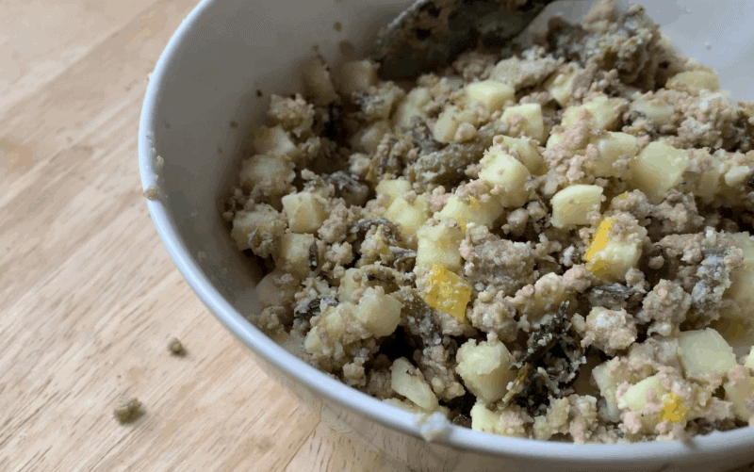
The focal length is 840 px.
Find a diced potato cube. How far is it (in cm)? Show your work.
Pixel: (471, 211)
Endpoints: (439, 211), (501, 212)
Size in the image = sqrt((501 - 439)**2 + (212 - 211)**2) = 62 px
Physical size ~ 1.9 cm
Depth = focal length * physical size / size in the image = 840 * 1.9 / 62 = 25.7 cm
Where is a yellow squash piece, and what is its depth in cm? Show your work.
Pixel: (447, 291)
Endpoints: (430, 270), (465, 317)
Size in the image = sqrt((465 - 430)**2 + (317 - 270)**2) = 59 px
Physical size ~ 1.7 cm
Depth = focal length * physical size / size in the image = 840 * 1.7 / 59 = 24.2 cm
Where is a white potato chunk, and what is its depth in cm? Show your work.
Pixel: (597, 111)
Endpoints: (563, 116), (619, 109)
Size in the image = sqrt((619 - 563)**2 + (116 - 109)**2) = 56 px
Physical size ~ 1.9 cm
Depth = focal length * physical size / size in the image = 840 * 1.9 / 56 = 28.5 cm
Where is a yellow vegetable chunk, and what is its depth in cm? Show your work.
Pixel: (658, 170)
Endpoints: (640, 189), (677, 149)
Size in the image = sqrt((677 - 640)**2 + (189 - 149)**2) = 54 px
Physical size ~ 1.7 cm
Depth = focal length * physical size / size in the image = 840 * 1.7 / 54 = 26.4 cm
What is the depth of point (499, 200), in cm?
26.0
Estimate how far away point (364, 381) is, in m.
0.237
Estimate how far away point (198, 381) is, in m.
0.287
